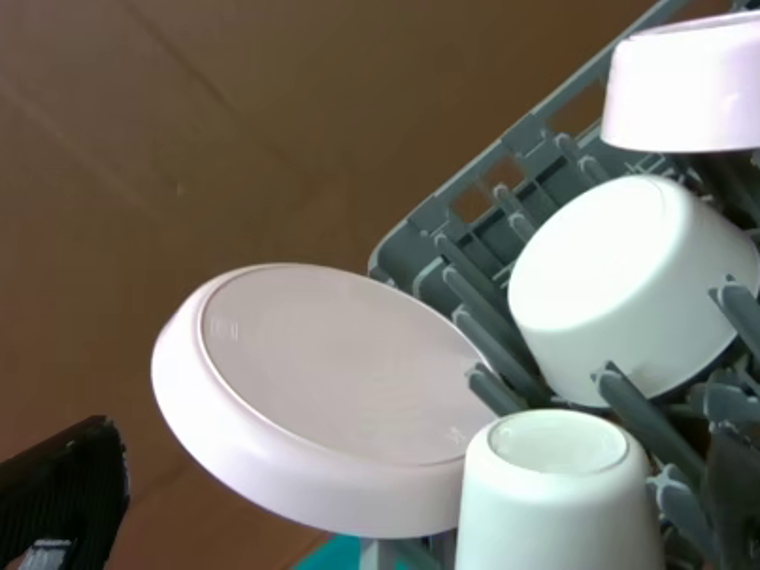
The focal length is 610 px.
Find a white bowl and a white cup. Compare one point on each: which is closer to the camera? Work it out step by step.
White bowl: at (621, 265), depth ~ 25.5 cm
White cup: at (559, 512), depth ~ 16.9 cm
Depths: 16.9 < 25.5
Closer: white cup
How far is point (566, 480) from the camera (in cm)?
17.3
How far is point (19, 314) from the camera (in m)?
0.667
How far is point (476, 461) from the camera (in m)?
0.193
